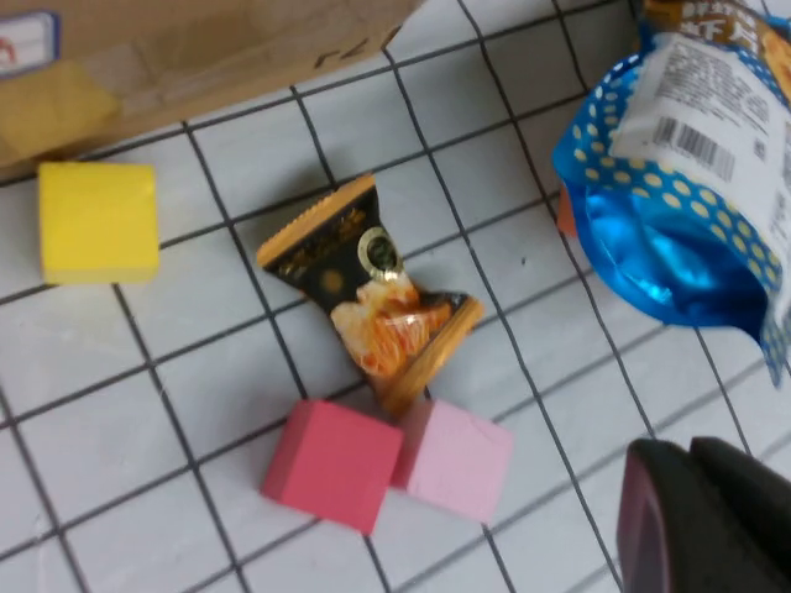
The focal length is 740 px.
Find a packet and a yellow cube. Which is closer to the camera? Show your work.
Packet: pixel (399, 330), depth ≈ 29.2 cm
Yellow cube: pixel (97, 209), depth ≈ 24.8 cm
Comparison: 24.8 < 29.2
Closer to the camera: yellow cube
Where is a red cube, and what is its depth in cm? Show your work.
Pixel: (334, 462)
Endpoints: (315, 514), (352, 410)
Apparent size = sqrt((352 - 315)^2 + (514 - 410)^2) = 110 px
True size ≈ 3.7 cm
Distance from the camera = focal length * true size / apparent size = 740 * 3.7 / 110 = 24.9 cm
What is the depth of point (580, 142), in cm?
28.5
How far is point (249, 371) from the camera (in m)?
0.291
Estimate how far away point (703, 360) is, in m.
0.369
